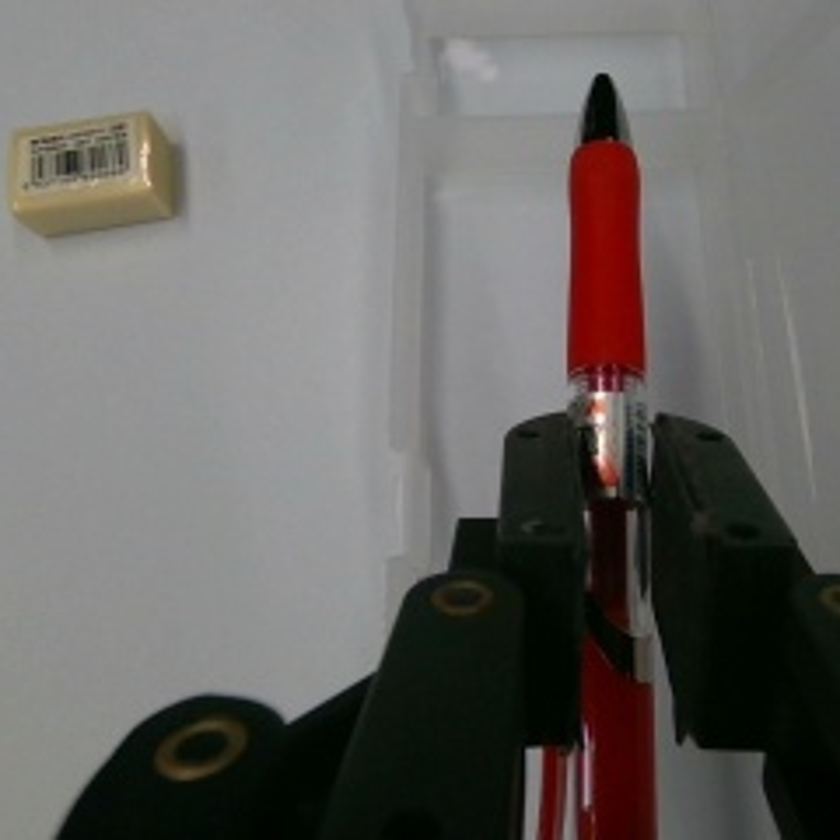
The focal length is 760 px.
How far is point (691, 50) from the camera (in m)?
0.195
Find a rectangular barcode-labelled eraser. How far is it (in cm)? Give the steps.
Position in the image: (89, 166)
Opposite edges: (83, 120), (99, 227)
Apparent span = √((99 − 83)² + (227 − 120)²) = 108 px
Physical span ≈ 2.5 cm
Distance = focal length × physical span ÷ apparent span = 760 × 2.5 ÷ 108 = 17.6 cm
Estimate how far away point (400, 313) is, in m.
0.176
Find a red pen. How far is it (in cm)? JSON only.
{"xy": [603, 320], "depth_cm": 9.6}
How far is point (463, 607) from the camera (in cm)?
6.5
